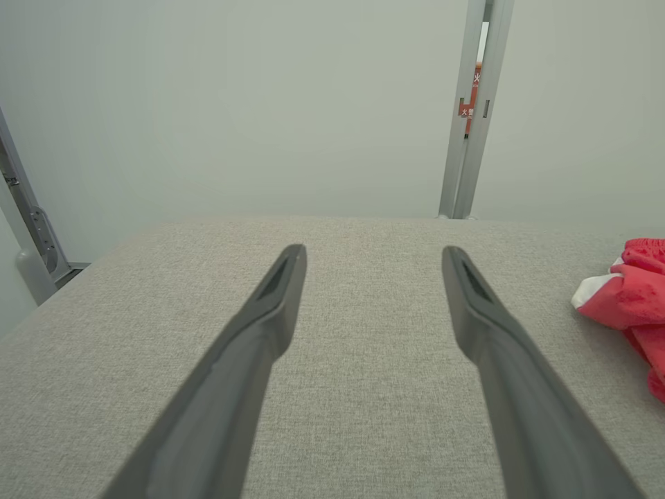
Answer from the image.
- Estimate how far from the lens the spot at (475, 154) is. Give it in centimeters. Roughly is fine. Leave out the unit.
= 71
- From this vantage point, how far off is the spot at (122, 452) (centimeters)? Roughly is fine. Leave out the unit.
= 21
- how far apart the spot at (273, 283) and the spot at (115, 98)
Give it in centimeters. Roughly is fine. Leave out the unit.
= 82
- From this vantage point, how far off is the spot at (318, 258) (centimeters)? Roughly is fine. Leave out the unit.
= 38
